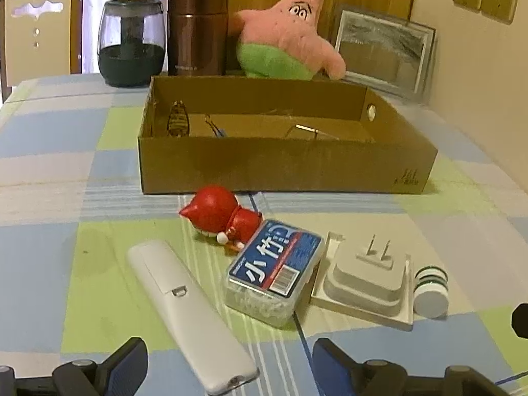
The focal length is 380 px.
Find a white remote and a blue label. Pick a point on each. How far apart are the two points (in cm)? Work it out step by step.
White remote: pixel (190, 313), depth: about 26.6 cm
Blue label: pixel (275, 270), depth: about 27.8 cm
Gap in the image plane: about 6.8 cm
Depth gap = 27.8 - 26.6 = 1.2 cm
Straight-line distance = sqrt(gap in the image plane^2 + depth gap^2) = sqrt(6.8^2 + 1.2^2) = 6.9 cm
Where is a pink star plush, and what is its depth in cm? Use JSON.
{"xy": [293, 32], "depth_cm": 58.7}
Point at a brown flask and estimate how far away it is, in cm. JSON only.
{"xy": [197, 30], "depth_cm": 58.1}
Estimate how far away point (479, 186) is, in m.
0.469
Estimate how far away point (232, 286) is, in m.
0.272
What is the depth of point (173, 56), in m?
0.623
